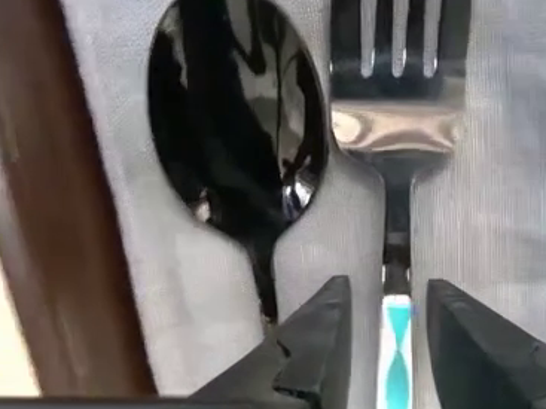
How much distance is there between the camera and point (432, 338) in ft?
0.31

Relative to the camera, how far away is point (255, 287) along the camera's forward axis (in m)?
0.11

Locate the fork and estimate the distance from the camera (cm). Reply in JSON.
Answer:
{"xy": [387, 112], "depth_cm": 9.5}

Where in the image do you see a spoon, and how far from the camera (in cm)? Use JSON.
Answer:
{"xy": [234, 121], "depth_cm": 9.7}

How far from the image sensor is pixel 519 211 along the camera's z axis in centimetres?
9.8

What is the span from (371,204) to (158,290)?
53 mm

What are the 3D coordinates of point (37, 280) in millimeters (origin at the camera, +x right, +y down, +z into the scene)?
(-51, 17, 114)

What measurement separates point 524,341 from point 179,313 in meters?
0.08

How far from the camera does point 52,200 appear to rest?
11.2 cm

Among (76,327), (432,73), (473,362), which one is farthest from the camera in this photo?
(76,327)

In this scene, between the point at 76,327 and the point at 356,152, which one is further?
the point at 76,327

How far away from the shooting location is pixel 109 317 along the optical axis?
0.406ft

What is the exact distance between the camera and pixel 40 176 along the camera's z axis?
0.360ft

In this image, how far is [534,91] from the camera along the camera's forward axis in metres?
0.09

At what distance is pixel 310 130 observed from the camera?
0.316ft

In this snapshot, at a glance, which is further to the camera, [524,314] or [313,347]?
[524,314]

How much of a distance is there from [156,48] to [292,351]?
0.06m

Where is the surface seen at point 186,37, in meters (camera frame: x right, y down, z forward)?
(-0.015, -0.030, 0.093)

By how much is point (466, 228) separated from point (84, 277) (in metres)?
0.09
